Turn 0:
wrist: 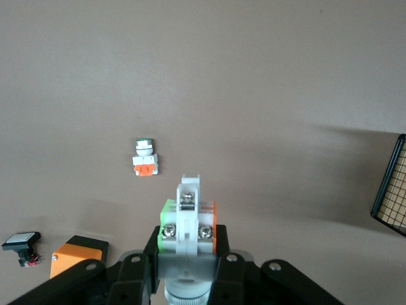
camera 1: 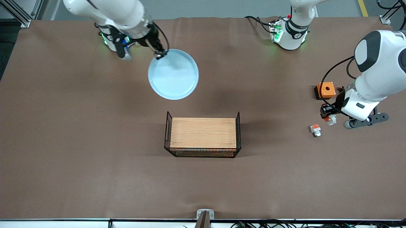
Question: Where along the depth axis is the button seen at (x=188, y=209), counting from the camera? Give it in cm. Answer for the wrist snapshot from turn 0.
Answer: The button seen at (x=188, y=209) sits about 12.8 cm away.

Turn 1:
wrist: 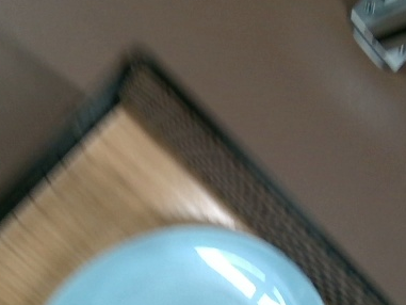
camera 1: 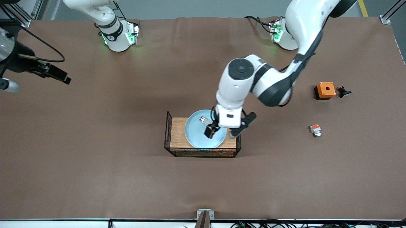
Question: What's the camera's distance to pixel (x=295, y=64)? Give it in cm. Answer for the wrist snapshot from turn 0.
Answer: The camera is 41.4 cm from pixel (x=295, y=64).

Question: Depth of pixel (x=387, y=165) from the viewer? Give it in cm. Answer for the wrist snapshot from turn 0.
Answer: About 43.6 cm.

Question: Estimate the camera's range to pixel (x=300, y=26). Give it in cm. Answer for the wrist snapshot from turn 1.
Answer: That's 42.9 cm.

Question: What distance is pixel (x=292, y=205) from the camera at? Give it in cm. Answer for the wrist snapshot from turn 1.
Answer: Close to 17.1 cm.

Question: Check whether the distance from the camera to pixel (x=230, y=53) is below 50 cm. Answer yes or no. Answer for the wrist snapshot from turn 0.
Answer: Yes.

